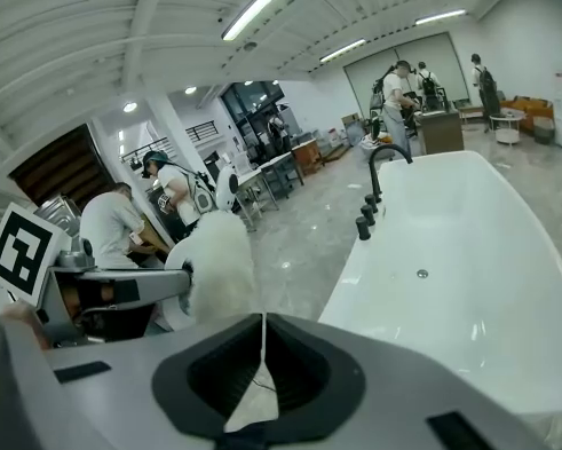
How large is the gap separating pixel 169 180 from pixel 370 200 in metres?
1.43

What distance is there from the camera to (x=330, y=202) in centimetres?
245.2

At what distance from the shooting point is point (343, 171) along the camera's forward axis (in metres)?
3.38

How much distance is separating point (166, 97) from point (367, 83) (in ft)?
17.41

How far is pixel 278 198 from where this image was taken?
3.60 m

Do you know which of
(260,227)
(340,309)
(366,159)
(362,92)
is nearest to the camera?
(340,309)

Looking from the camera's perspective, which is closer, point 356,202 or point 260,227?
point 356,202

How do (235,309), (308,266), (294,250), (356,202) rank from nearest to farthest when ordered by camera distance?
(235,309)
(308,266)
(294,250)
(356,202)

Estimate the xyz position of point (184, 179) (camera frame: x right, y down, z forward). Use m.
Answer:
(-0.822, -0.404, 1.335)

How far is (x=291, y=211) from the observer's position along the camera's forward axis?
276.4 centimetres

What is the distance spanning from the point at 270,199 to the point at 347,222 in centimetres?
174.9

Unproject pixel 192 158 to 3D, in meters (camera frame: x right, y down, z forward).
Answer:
(-1.222, -0.950, 2.167)

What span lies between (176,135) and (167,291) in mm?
2631

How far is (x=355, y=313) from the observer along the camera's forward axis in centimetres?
44.3

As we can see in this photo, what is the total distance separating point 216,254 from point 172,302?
0.07m

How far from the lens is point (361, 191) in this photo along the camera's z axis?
2.30 meters

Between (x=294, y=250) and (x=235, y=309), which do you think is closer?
(x=235, y=309)

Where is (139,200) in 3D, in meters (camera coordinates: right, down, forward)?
(-1.847, -0.334, 1.831)

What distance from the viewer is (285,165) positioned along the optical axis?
12.207ft

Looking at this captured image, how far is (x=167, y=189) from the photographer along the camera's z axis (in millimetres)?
1262

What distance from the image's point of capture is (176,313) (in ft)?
0.48

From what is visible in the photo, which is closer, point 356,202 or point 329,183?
point 356,202

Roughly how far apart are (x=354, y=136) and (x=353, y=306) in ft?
18.87
